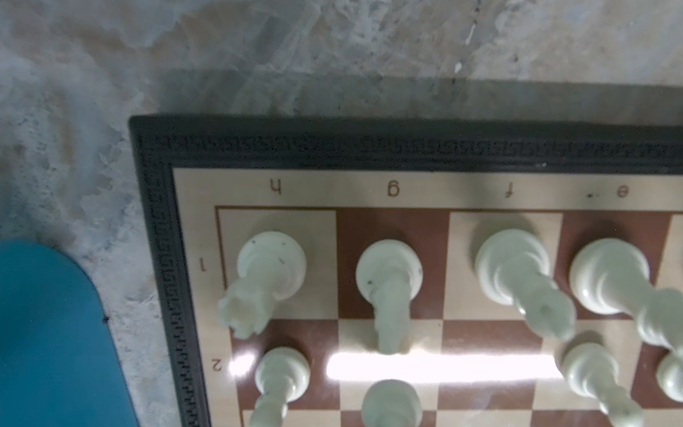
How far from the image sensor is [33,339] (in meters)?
0.112

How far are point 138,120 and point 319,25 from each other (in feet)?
0.170

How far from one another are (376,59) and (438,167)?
1.34 inches

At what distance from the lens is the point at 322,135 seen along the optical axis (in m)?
0.099

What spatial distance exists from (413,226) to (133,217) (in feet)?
0.287

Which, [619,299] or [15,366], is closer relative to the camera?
[619,299]

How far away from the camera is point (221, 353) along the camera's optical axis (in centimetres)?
11.8

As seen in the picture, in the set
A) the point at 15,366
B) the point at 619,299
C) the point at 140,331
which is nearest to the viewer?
the point at 619,299

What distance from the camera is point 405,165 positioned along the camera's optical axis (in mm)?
99

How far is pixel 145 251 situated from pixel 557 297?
4.77 inches

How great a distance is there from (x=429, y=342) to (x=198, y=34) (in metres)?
0.104

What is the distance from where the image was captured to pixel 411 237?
0.103 meters

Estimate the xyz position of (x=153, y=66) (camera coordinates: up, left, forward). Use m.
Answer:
(0.038, 0.051, 0.115)

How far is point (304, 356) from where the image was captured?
11.4 cm

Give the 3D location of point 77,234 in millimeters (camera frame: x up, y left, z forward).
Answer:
(-7, 82, 131)

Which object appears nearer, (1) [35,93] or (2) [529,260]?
(2) [529,260]

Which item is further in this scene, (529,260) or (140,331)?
(140,331)

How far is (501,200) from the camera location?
0.098 meters

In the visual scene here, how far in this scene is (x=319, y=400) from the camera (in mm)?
119

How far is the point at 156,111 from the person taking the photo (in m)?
0.118

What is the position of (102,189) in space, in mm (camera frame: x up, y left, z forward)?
(6, 71, 126)

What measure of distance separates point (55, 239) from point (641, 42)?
0.184 metres

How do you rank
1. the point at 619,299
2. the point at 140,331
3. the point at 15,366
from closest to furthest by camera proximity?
the point at 619,299 < the point at 15,366 < the point at 140,331
